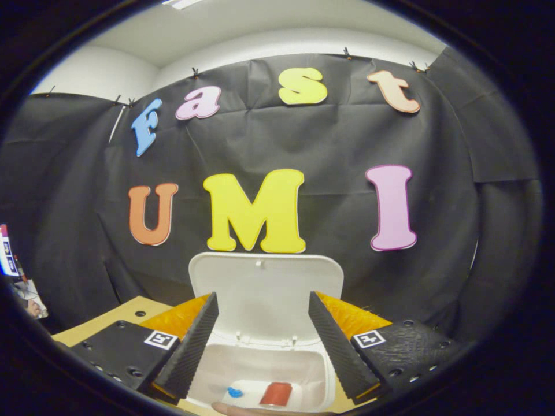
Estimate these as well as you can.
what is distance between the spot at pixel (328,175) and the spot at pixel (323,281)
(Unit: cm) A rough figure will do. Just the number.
44
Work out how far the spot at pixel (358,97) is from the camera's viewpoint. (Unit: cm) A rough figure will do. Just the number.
53
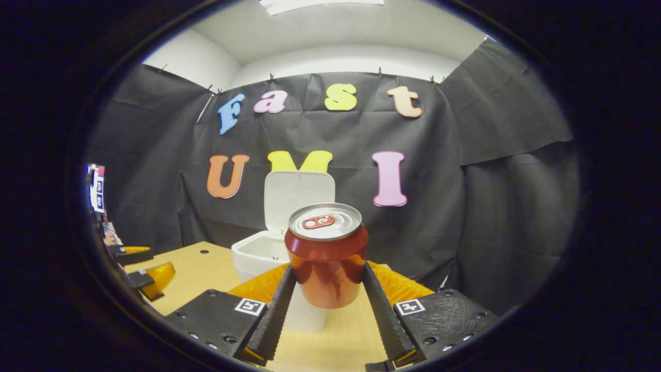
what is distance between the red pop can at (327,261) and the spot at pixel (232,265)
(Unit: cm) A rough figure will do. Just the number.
79
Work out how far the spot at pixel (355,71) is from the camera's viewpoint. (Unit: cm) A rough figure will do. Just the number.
87
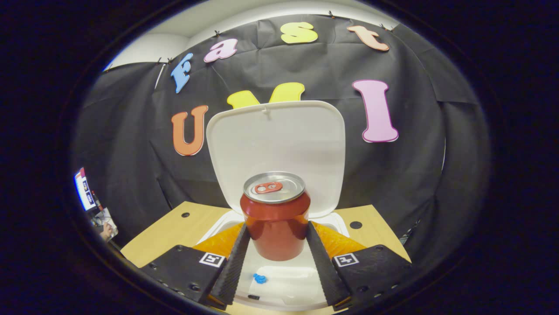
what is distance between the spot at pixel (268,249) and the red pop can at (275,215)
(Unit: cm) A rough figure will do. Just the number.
6
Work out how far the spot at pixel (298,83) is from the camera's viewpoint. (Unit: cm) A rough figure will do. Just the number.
48
